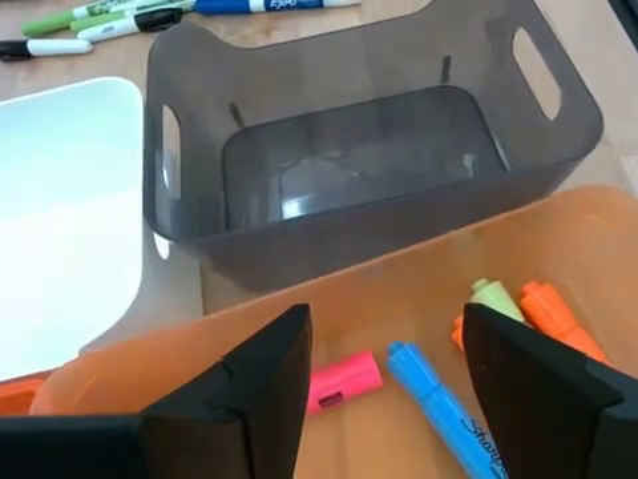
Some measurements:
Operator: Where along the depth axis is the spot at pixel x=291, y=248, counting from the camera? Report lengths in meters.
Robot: 0.192 meters.
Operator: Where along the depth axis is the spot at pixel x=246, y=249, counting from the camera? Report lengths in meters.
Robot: 0.186 meters.
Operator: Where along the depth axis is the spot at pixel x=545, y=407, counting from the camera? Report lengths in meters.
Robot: 0.067 meters.
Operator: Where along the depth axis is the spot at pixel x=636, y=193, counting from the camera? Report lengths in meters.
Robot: 0.235 meters.
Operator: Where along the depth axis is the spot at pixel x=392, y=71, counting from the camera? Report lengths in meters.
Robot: 0.277 meters.
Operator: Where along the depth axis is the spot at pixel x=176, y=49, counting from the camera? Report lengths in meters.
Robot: 0.234 meters.
